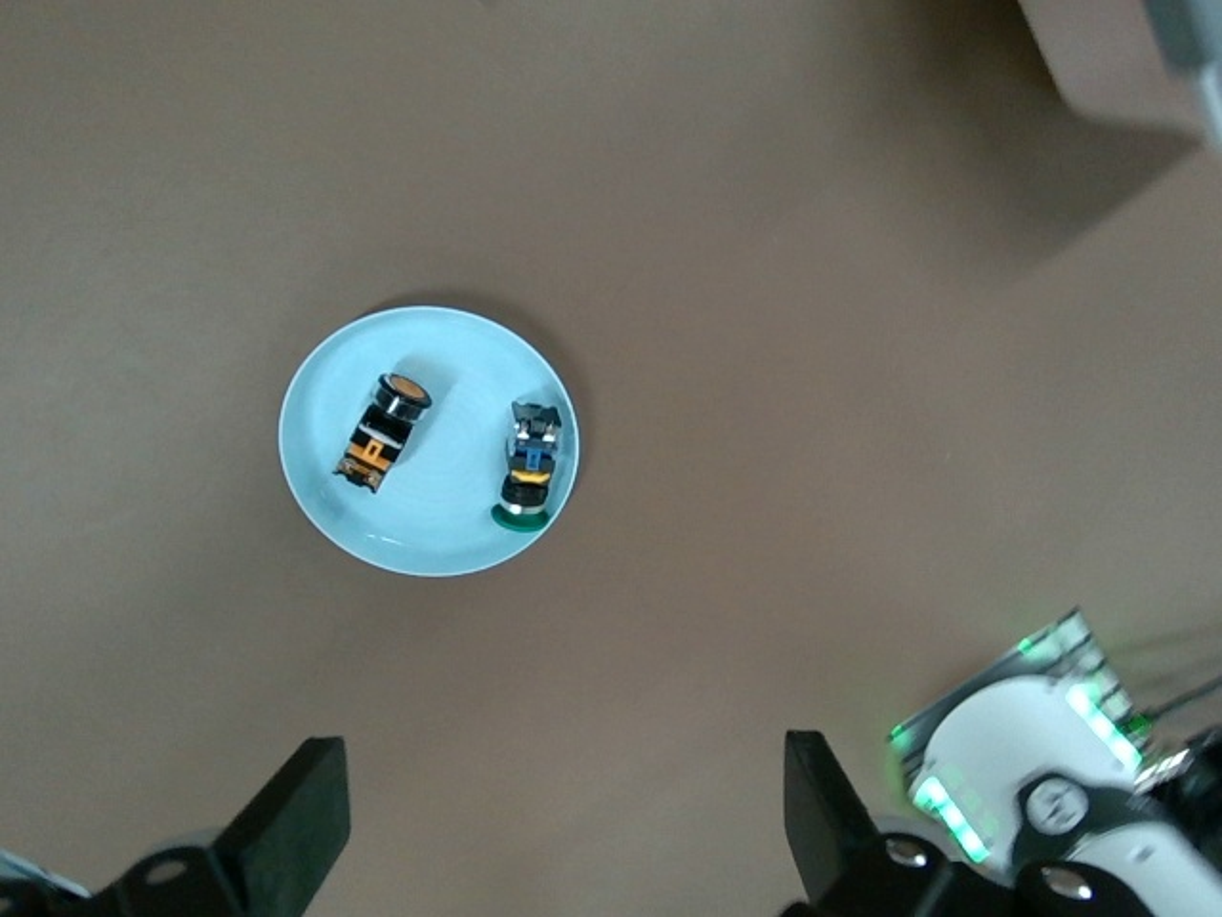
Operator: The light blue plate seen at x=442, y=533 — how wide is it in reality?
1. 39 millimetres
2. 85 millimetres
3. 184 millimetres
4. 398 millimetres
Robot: 3
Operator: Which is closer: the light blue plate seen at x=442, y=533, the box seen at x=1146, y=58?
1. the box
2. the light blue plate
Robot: 1
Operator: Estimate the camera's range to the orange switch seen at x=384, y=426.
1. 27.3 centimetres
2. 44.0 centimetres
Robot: 2
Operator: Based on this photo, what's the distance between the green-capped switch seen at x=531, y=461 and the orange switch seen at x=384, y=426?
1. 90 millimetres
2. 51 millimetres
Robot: 1
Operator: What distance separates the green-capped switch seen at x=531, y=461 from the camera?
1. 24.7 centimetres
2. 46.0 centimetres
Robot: 2
